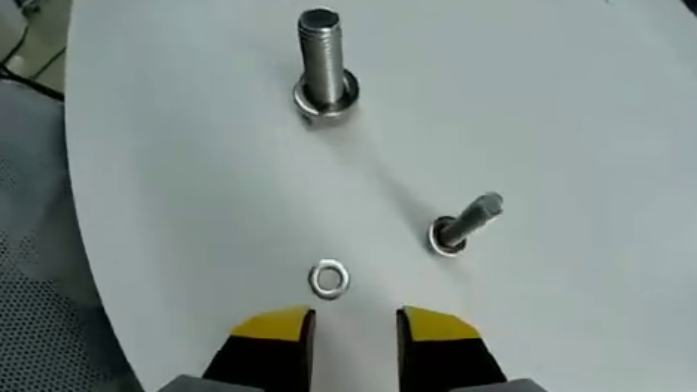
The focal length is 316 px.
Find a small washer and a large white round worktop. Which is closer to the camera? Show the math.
Small washer: pixel (328, 279), depth ≈ 14.8 cm
Large white round worktop: pixel (587, 38), depth ≈ 22.6 cm
Comparison: 14.8 < 22.6
Closer: small washer
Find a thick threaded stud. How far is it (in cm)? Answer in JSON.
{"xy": [322, 66], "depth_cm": 14.2}
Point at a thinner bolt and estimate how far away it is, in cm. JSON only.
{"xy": [465, 221], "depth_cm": 11.6}
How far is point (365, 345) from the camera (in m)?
0.134
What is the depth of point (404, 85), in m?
0.194
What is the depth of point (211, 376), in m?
0.064
